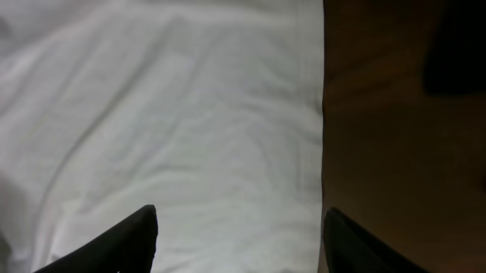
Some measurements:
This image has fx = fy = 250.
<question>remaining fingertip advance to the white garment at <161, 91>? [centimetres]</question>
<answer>Around 18.1 cm.</answer>
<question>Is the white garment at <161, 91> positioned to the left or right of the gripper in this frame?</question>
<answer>Left.</answer>
